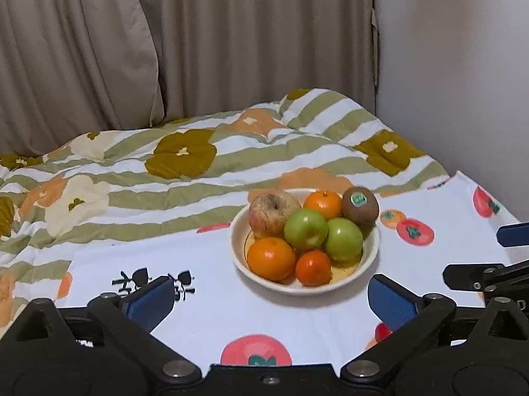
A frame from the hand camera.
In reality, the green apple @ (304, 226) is 51 mm wide.
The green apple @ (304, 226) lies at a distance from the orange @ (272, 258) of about 53 mm.
